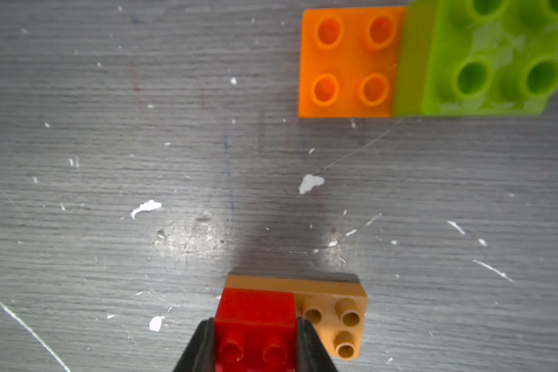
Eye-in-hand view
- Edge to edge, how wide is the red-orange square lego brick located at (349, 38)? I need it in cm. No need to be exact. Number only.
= 3
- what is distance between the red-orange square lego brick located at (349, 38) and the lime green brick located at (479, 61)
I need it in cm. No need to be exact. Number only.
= 3
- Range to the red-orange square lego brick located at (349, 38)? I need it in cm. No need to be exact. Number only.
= 8
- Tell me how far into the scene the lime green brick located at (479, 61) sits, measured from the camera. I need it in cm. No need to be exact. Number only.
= 6
